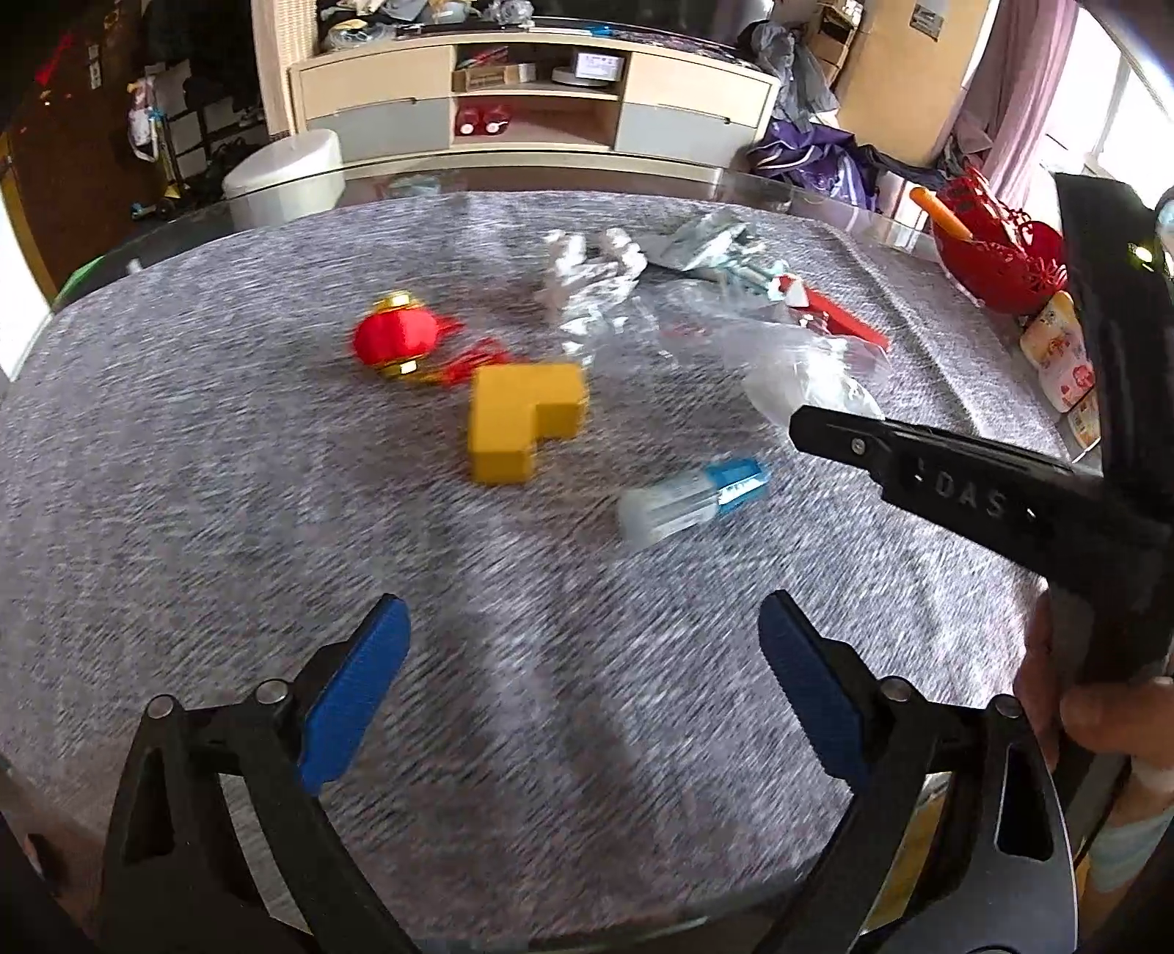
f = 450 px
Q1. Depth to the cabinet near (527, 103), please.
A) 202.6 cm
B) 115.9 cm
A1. B

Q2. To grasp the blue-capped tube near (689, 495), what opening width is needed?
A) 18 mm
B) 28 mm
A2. A

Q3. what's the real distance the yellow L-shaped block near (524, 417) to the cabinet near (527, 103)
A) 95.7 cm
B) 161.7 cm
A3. B

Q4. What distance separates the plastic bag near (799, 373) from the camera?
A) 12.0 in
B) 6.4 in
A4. B

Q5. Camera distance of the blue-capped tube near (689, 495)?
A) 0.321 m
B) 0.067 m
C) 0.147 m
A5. C

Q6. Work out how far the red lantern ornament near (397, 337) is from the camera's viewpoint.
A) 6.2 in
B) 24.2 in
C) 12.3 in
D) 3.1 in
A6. A

